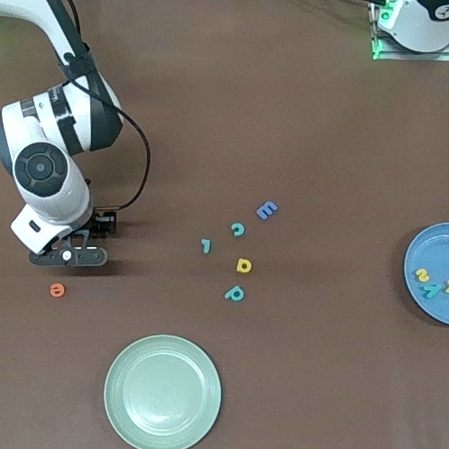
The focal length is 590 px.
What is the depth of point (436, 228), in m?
1.118
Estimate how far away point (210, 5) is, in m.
1.289
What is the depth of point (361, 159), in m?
1.182
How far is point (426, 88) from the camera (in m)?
1.229
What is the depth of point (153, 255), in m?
1.114
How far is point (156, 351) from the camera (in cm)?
105.0
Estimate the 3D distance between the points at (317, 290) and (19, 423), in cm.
58.3
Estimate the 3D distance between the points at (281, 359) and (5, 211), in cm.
59.1
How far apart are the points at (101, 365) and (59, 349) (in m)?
0.083
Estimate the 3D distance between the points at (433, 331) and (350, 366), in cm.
16.8
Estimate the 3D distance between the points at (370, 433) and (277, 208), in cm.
43.9
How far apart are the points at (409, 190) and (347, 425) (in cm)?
47.2
